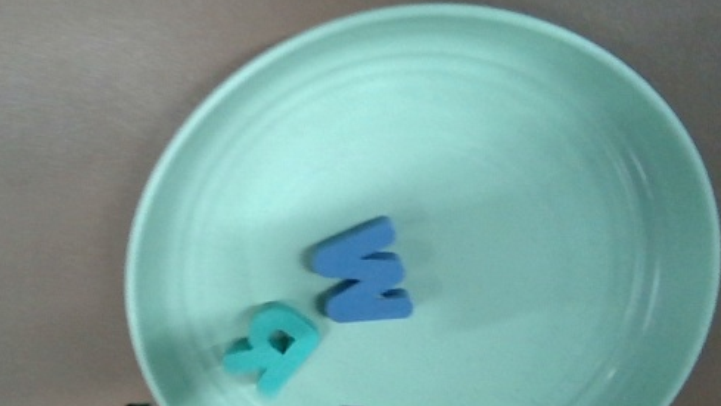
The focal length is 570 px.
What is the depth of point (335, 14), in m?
0.192
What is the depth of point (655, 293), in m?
0.201
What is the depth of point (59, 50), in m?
0.200
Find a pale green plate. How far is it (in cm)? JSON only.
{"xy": [631, 171], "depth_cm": 18.9}
